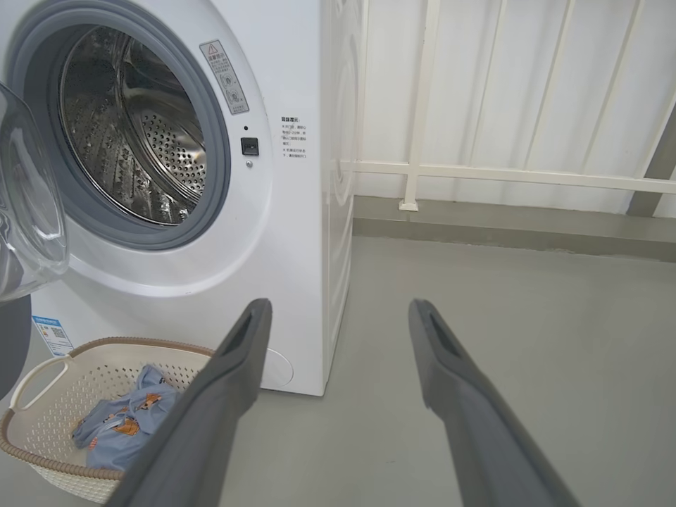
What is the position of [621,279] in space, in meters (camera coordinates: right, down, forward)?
(0.843, 0.079, 1.044)

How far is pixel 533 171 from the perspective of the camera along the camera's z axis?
46.98 inches

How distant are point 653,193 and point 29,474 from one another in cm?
186.4

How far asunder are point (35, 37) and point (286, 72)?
0.338 meters

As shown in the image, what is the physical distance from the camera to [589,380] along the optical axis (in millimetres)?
711

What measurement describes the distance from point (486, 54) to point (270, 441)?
1215 mm

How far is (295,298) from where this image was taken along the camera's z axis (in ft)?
1.740

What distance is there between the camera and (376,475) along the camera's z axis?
53.9cm

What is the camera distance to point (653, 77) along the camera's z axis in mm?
1041

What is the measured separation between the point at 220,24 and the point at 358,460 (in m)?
0.636

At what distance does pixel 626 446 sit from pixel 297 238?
2.146 feet

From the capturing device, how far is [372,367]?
733mm

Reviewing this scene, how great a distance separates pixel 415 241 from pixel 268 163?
0.870 metres

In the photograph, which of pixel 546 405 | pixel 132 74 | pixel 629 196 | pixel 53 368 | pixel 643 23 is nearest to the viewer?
pixel 53 368

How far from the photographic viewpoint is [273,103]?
398 mm

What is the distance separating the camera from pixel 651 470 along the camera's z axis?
54.6cm

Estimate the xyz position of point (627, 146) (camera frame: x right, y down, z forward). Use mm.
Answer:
(952, -354, 1147)

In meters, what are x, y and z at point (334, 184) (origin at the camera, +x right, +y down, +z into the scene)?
(-0.005, -0.104, 0.526)

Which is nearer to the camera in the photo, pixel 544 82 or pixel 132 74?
pixel 132 74

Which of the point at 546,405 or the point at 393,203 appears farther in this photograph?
the point at 393,203

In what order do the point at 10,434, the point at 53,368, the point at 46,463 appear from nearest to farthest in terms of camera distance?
the point at 46,463, the point at 10,434, the point at 53,368

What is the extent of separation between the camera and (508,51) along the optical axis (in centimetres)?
107.6

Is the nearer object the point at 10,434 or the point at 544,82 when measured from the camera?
the point at 10,434
